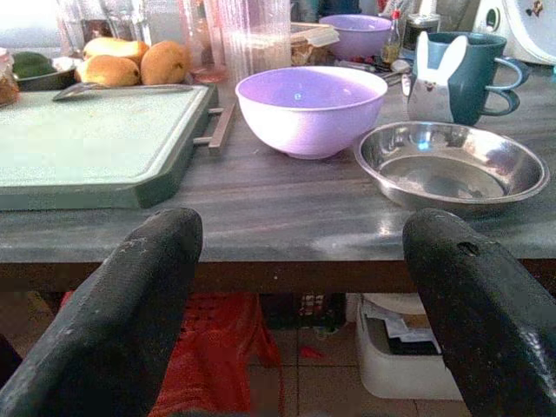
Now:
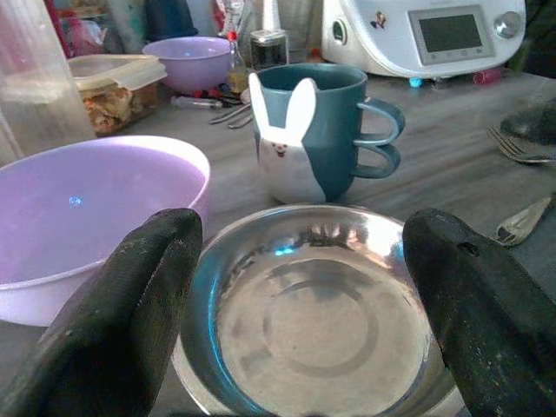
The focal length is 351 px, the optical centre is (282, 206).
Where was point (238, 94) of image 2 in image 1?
[389, 64]
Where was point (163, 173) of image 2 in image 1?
[347, 92]
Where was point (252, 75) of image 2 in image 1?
[422, 33]
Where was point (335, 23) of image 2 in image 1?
[491, 11]
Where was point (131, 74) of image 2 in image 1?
[316, 35]
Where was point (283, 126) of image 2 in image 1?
[437, 68]
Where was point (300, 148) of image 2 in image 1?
[445, 85]
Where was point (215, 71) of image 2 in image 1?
[374, 43]
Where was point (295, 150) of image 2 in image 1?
[441, 87]
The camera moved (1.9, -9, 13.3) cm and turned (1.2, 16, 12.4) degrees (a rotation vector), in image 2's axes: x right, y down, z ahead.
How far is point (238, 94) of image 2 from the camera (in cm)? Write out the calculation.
Match in image 1: (389, 64)
Lens distortion: small
With the camera's turn undone = (389, 64) rotated by (-1.2, -16, -12.4) degrees = (258, 68)
Shift in y = 68 - 94 = -26 px
Pixels from centre = 68 - 206 = -138 px
Depth = (focal length × move down - pixels from centre × move ahead) / shift = (351 × (-9) - (-138) × 13.3) / (-26) = (-3159 - (-1835.4)) / (-26) = -1323.6 / (-26) = 50.9 cm
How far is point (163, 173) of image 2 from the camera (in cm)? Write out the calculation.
Match in image 1: (347, 92)
Lens distortion: small
With the camera's turn undone = (347, 92) rotated by (-1.2, -16, -12.4) degrees = (224, 100)
Shift in y = 100 - 173 = -73 px
Pixels from centre = 100 - 206 = -106 px
Depth = (focal length × move down - pixels from centre × move ahead) / shift = (351 × (-9) - (-106) × 13.3) / (-73) = (-3159 - (-1409.8)) / (-73) = -1749.2 / (-73) = 24.0 cm
